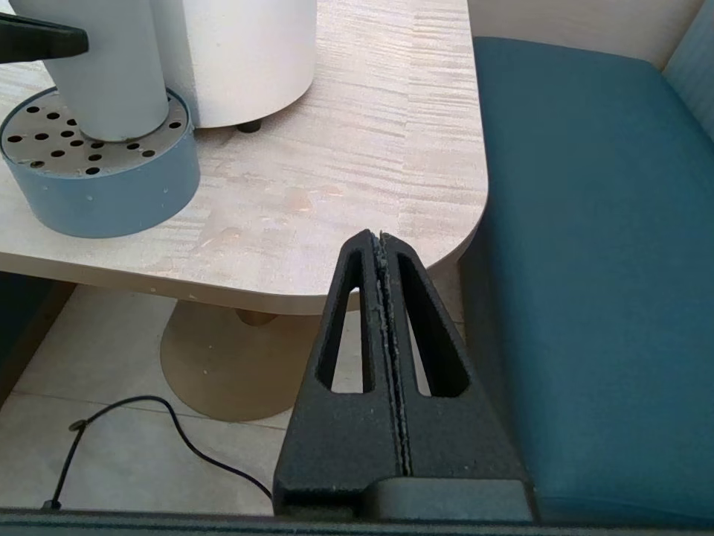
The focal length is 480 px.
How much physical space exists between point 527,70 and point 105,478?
123.0 centimetres

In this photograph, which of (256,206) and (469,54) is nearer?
(256,206)

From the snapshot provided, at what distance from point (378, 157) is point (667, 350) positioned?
499mm

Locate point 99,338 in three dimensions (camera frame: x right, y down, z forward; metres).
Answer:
(-0.575, 0.157, 1.039)

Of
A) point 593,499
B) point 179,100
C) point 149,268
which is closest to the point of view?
point 149,268

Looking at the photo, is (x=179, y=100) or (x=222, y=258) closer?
(x=222, y=258)

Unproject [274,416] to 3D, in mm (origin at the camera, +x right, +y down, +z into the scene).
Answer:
(-165, 300, 959)

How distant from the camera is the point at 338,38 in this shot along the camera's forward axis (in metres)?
0.521

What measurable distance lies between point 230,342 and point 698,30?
1259 mm

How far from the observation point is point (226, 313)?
3.609 ft

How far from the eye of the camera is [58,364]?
992 millimetres

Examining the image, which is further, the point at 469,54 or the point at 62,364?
the point at 62,364

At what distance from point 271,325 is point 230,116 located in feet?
2.527

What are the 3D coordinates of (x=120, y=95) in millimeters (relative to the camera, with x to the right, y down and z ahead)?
(-140, -102, 276)

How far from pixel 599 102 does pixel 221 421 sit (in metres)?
1.033

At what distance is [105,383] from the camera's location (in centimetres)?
97.1

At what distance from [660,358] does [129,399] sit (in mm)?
928

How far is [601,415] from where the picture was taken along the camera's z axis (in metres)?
0.568

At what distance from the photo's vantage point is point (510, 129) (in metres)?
0.948

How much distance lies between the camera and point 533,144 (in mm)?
922

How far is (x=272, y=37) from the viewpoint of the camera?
34.4 centimetres

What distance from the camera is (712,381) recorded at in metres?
0.609

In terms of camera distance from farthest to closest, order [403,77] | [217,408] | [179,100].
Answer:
1. [217,408]
2. [403,77]
3. [179,100]
